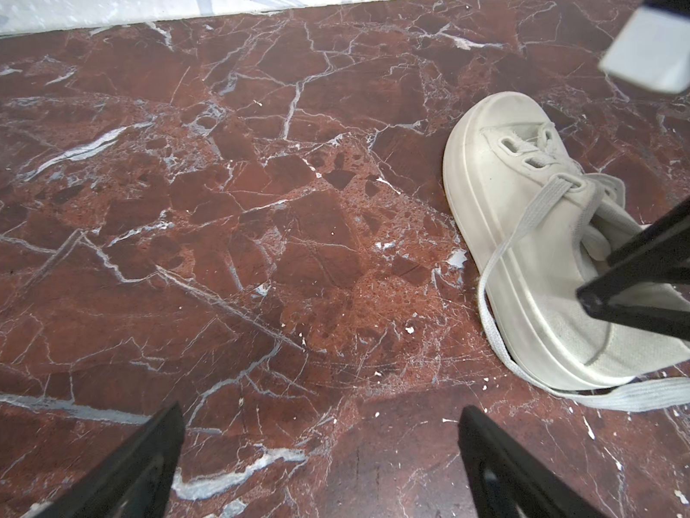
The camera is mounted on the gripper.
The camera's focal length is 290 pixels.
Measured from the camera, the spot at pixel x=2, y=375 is 18.8 cm away.
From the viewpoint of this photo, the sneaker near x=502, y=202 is 24.5 cm away.
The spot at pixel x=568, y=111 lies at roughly 36.4 cm from the camera.
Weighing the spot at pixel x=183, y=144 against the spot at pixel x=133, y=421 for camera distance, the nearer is the spot at pixel x=133, y=421.
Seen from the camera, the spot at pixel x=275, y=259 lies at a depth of 24.8 cm.
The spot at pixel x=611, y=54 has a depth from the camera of 13.4 cm.
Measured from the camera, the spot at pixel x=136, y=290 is 22.3 cm away.
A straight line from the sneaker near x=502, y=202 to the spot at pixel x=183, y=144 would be 29.9 cm long.
